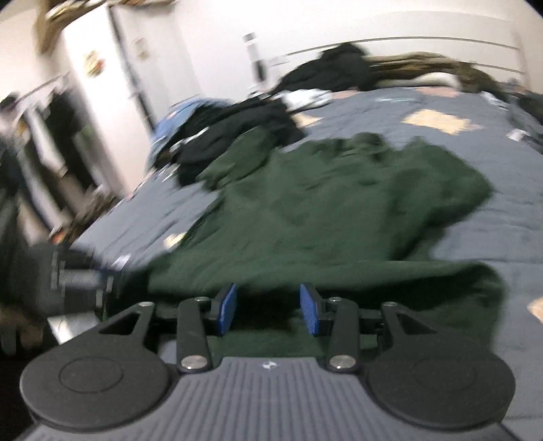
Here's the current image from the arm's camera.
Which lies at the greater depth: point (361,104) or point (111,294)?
Point (361,104)
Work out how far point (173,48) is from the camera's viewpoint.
~74.3 in
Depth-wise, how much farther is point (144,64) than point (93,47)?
~17.8 in
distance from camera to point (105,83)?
~54.7 in
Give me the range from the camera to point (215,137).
~25.2 in
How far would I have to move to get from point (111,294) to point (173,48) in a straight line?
~102.4 in
